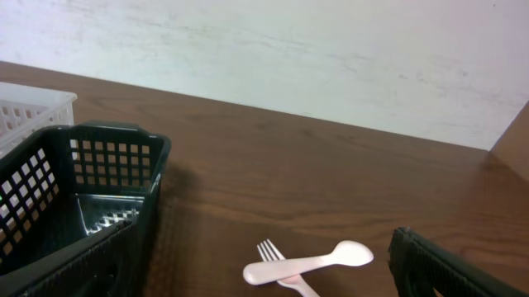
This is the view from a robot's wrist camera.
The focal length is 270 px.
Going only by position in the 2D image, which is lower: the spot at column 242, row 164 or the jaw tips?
the jaw tips
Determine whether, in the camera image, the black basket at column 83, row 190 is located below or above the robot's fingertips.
above
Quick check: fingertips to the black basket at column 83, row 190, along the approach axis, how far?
approximately 18.9 cm
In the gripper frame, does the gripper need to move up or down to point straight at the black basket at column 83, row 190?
down
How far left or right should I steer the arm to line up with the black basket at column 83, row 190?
left 21.1 cm
